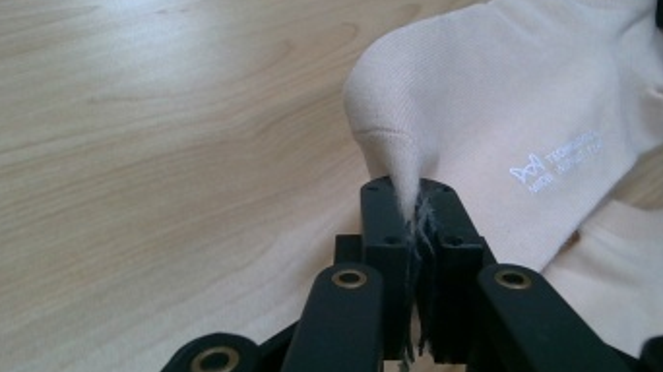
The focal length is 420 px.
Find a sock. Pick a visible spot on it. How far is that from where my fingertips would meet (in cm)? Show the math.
Where the fingertips would meet: pixel (398, 235), depth ≈ 11.4 cm
Sock: pixel (512, 97), depth ≈ 13.9 cm
Ahead = object depth − fingertip depth = 13.9 − 11.4 = 2.5 cm
Right of the fingertips ≈ 4.0 cm
Down from the fingertips ≈ -4.4 cm
Distance = √(ahead² + right² + down²) = √(2.5² + 4.0² + (-4.4)²) = 6.5 cm
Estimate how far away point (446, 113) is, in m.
0.117
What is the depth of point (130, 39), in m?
0.199
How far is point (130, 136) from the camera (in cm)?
17.3
